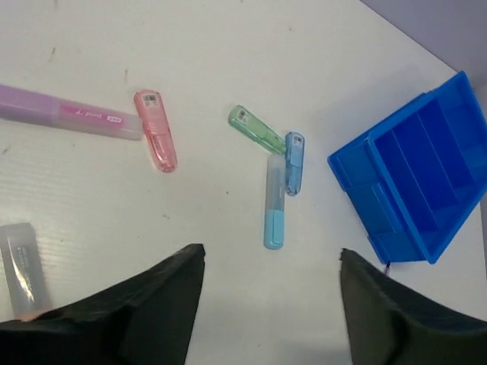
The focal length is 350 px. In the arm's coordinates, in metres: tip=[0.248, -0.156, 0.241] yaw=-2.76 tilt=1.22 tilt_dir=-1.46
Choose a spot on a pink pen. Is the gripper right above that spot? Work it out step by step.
Pink pen: pixel (20, 106)
Spot straight below the gripper: (133, 280)
Offset right in the image: about -0.109 m
Offset up in the image: about 0.135 m
Image right, in the arm's axes = (cos(yaw), sin(yaw)) = (cos(-2.76), sin(-2.76)) = (-0.928, -0.372)
Image up, in the arm's axes = (-sin(yaw), cos(yaw)) = (0.372, -0.928)
Move = offset right * image right + offset up * image up = -0.109 * (-0.928, -0.372) + 0.135 * (0.372, -0.928) = (0.151, -0.085) m
Goal = tip + move = (0.248, -0.156) + (0.151, -0.085) = (0.399, -0.241) m
Distance to move = sqrt(0.151^2 + (-0.085)^2) = 0.173 m
Lined up (within 0.02 m)? 0.173 >= 0.02, so no
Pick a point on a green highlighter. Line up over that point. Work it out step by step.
Green highlighter: pixel (243, 120)
Spot straight below the gripper: (133, 280)
Offset right in the image: about 0.100 m
Offset up in the image: about 0.193 m
Image right, in the arm's axes = (cos(yaw), sin(yaw)) = (cos(-2.76), sin(-2.76)) = (-0.928, -0.372)
Image up, in the arm's axes = (-sin(yaw), cos(yaw)) = (0.372, -0.928)
Move = offset right * image right + offset up * image up = 0.100 * (-0.928, -0.372) + 0.193 * (0.372, -0.928) = (-0.021, -0.216) m
Goal = tip + move = (0.248, -0.156) + (-0.021, -0.216) = (0.227, -0.372) m
Distance to move = sqrt((-0.021)^2 + (-0.216)^2) = 0.217 m
Lined up already (within 0.02 m)? 0.217 >= 0.02, so no
